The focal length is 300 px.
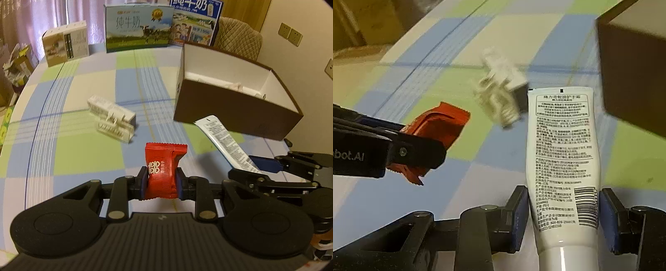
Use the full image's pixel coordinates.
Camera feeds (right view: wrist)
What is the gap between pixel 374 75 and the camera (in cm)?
57.7

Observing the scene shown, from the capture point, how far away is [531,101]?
0.602ft

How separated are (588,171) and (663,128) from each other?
187 mm

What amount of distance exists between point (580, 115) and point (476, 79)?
1.027 ft

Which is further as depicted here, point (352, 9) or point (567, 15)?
point (352, 9)

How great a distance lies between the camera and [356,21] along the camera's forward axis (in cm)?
131.7

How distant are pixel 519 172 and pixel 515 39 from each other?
11.10 inches

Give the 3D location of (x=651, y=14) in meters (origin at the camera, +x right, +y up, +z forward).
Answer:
(0.185, 0.153, 0.332)

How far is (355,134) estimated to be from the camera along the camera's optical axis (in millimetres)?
122

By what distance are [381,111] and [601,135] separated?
34.3 centimetres

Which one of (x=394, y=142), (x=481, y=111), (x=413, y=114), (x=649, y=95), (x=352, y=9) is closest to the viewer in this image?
(x=394, y=142)

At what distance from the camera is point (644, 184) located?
0.266 m

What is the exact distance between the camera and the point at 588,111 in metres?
0.172

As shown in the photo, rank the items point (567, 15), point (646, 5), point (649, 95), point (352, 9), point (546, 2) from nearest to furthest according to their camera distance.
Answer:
1. point (649, 95)
2. point (646, 5)
3. point (567, 15)
4. point (546, 2)
5. point (352, 9)

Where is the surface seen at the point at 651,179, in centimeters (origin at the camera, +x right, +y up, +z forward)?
(14.2, -4.4, 26.6)

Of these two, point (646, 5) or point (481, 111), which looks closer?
point (646, 5)

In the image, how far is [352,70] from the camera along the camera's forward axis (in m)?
1.307

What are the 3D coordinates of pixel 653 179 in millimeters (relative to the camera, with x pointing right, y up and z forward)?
(143, -44, 265)

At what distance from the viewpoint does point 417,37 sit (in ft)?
2.086

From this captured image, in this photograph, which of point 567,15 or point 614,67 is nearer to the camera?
point 614,67

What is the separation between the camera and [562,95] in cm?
18.2

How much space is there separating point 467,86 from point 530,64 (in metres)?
0.098

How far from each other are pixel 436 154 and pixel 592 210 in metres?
0.107
